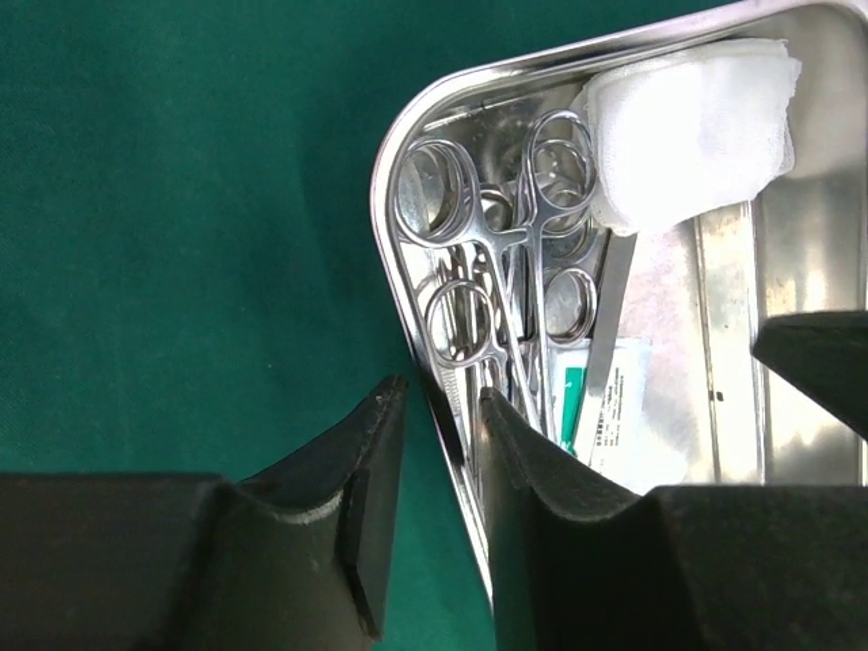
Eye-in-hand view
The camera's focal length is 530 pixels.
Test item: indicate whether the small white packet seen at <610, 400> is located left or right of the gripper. right
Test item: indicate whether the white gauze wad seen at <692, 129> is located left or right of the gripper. right
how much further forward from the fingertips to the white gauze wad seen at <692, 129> 7.3 centimeters
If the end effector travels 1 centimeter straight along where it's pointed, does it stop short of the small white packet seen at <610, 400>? yep
